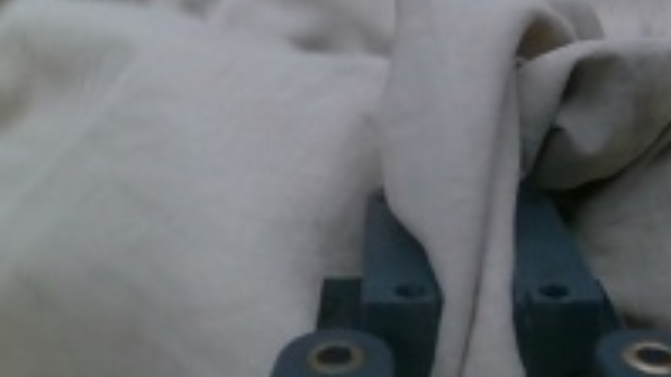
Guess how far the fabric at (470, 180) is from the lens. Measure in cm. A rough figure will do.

9 centimeters

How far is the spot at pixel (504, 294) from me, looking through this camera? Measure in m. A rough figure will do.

0.08 meters

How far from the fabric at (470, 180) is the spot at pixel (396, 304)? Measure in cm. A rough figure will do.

2 centimeters

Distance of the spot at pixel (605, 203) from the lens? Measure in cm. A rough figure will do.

11 centimeters

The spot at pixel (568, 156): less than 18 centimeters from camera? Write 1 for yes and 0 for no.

1

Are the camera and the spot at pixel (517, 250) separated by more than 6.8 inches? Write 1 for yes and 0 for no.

0

